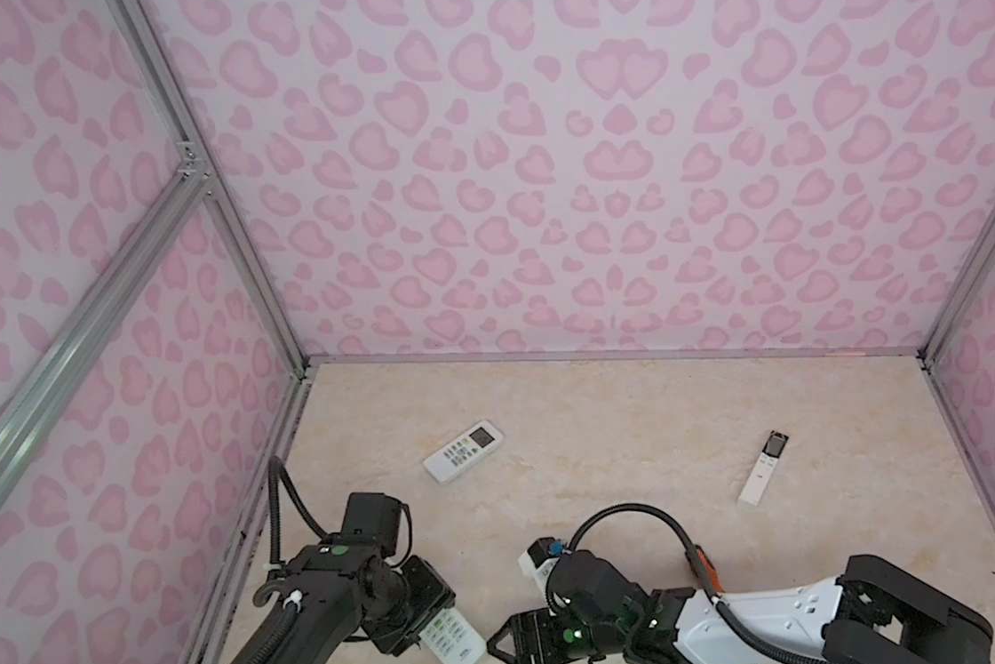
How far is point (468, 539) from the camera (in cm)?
99.4
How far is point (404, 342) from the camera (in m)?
1.24
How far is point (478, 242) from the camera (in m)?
1.08
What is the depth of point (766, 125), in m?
0.95
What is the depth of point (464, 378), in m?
1.20
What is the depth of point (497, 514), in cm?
102.2
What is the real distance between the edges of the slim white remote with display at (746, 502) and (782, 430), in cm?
14.5
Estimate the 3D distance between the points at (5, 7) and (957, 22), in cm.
107.0
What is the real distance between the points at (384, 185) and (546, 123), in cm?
26.2
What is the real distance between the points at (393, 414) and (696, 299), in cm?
56.7
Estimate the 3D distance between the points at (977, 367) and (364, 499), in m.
1.04
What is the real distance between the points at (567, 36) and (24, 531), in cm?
83.6
